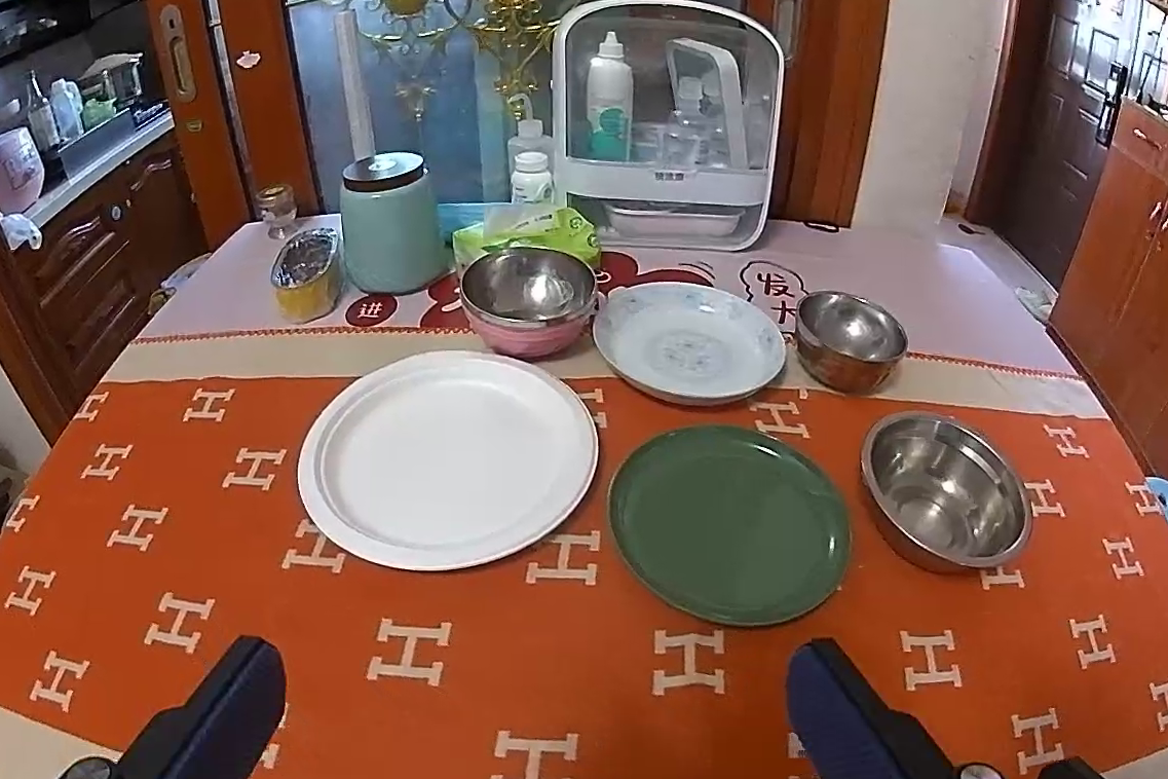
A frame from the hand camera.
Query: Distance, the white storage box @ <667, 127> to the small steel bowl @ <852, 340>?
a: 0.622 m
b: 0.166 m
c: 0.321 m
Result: c: 0.321 m
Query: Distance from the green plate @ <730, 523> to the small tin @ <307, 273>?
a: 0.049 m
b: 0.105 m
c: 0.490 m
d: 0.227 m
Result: c: 0.490 m
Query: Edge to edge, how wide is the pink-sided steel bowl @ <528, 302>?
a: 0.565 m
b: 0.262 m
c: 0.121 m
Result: c: 0.121 m
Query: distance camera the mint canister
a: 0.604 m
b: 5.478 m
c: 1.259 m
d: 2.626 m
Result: a: 0.604 m
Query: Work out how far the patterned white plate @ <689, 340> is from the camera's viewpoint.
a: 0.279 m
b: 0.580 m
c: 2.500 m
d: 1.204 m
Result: b: 0.580 m
